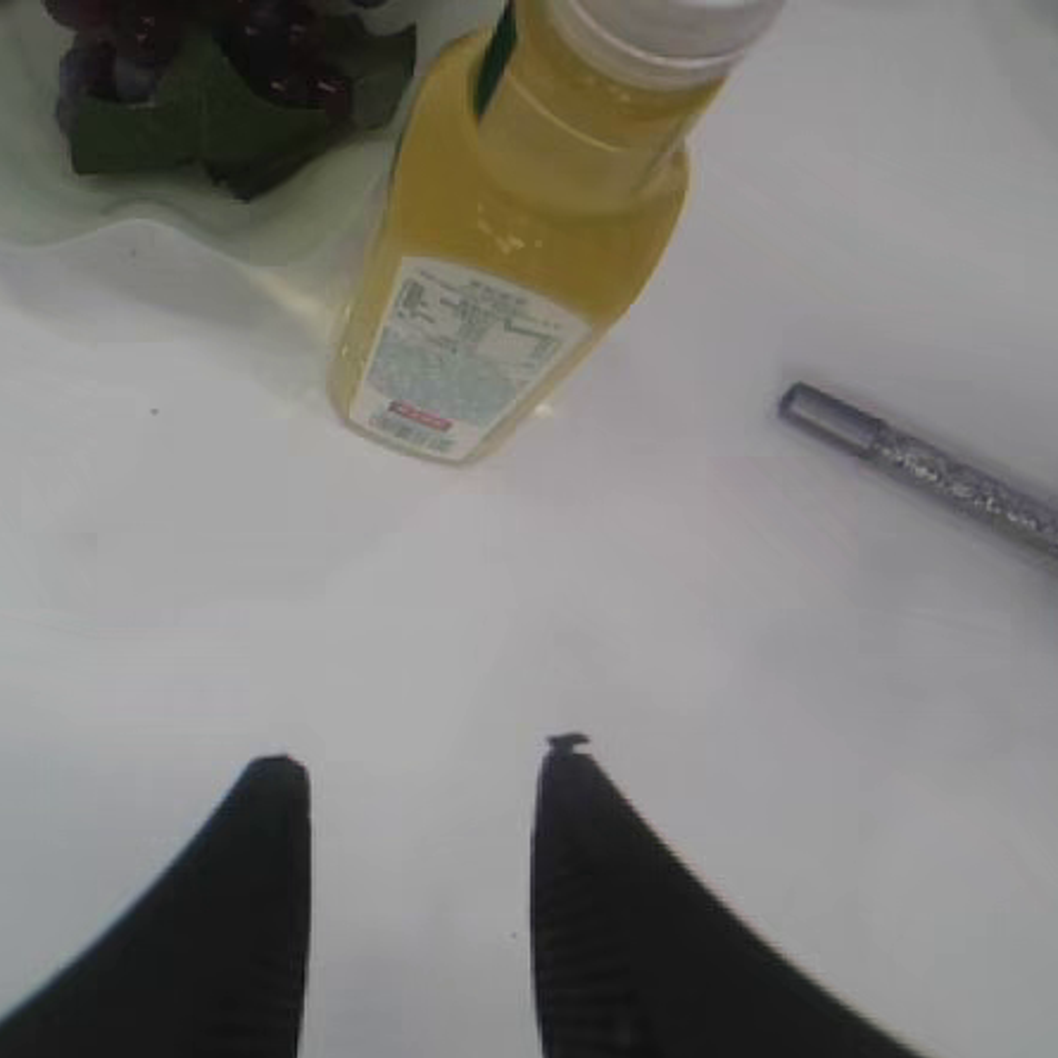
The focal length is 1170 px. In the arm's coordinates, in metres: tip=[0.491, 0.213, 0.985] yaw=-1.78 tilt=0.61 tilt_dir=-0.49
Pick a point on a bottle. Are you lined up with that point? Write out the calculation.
Bottle: pixel (519, 224)
Going straight down, the gripper lands at: (266, 805)
Error right in the image: about 0.035 m
Error up in the image: about 0.114 m
Image right, in the arm's axes = (cos(yaw), sin(yaw)) = (cos(-1.78), sin(-1.78)) = (-0.208, -0.978)
Image up, in the arm's axes = (-sin(yaw), cos(yaw)) = (0.978, -0.208)
Move = error right * image right + error up * image up = 0.035 * (-0.208, -0.978) + 0.114 * (0.978, -0.208) = (0.104, -0.058) m
Target = tip + move = (0.491, 0.213) + (0.104, -0.058) = (0.595, 0.155) m
Distance to move = sqrt(0.104^2 + (-0.058)^2) = 0.119 m
Lined up (within 0.02 m)? 0.119 >= 0.02, so no
